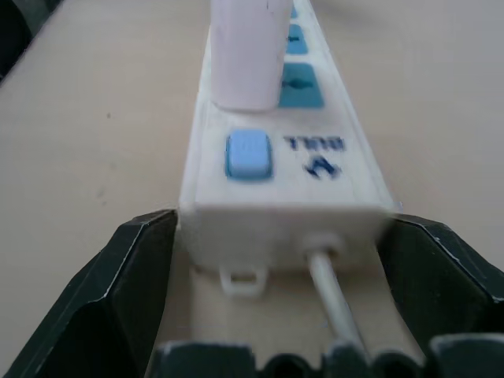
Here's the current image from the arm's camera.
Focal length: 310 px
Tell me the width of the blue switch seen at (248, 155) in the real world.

0.014 meters

